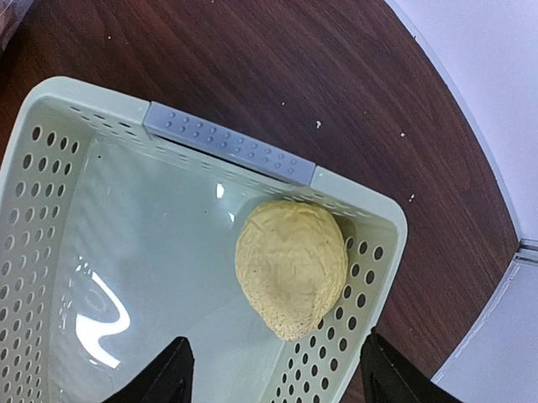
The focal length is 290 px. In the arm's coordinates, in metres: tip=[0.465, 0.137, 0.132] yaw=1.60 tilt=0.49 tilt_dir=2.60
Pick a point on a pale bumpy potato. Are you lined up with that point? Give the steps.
Pale bumpy potato: at (290, 248)
Going straight down, the gripper lands at: (245, 295)
Error right in the picture ≈ 0.021 m
Error up in the picture ≈ 0.029 m
Picture right, in the arm's axes = (cos(yaw), sin(yaw)) = (cos(1.60), sin(1.60)) = (-0.029, 1.000)
Picture up, in the arm's axes = (-sin(yaw), cos(yaw)) = (-1.000, -0.029)
Move = error right * picture right + error up * picture up = 0.021 * (-0.029, 1.000) + 0.029 * (-1.000, -0.029) = (-0.030, 0.020) m
New position = tip + move = (0.465, 0.137) + (-0.030, 0.020) = (0.435, 0.157) m
Length of the move = sqrt((-0.030)^2 + 0.020^2) = 0.036 m
Lined up (within 0.02 m)? 0.036 >= 0.02, so no
